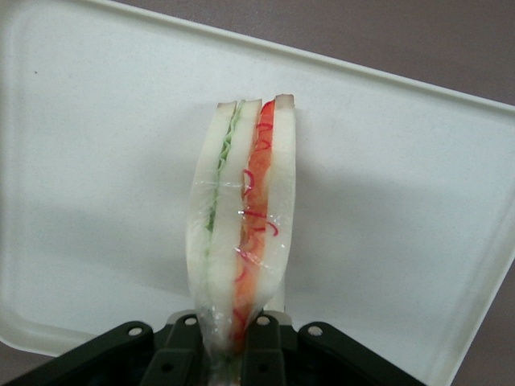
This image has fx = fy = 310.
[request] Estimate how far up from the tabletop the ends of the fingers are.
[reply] Roughly 7.4 centimetres.
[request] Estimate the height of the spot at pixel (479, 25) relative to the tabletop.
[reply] Roughly 0.0 centimetres.
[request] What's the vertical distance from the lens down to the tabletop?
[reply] Roughly 21.9 centimetres.
